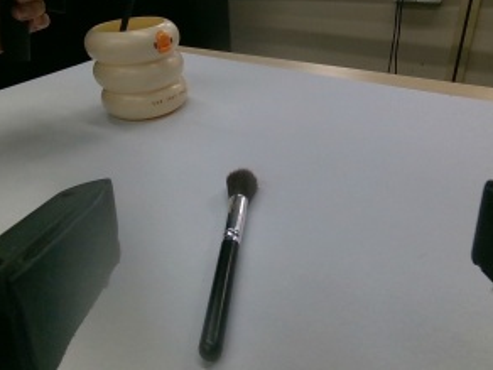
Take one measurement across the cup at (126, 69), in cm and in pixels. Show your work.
True span ≈ 10.1 cm
Opposite edges: (93, 75), (183, 60)
Span in pixels = sqrt((183 - 93)^2 + (75 - 60)^2) = 91 px
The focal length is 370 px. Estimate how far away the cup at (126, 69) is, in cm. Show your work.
Depth = focal length * true span / span in pixels = 370 * 10.1 / 91 = 41.1 cm
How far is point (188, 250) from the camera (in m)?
0.245
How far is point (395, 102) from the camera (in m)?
0.422
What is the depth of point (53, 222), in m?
0.069
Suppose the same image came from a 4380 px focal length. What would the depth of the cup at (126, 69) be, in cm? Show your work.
Depth = focal length * true span / span in pixels = 4380 * 10.1 / 91 = 486.1 cm
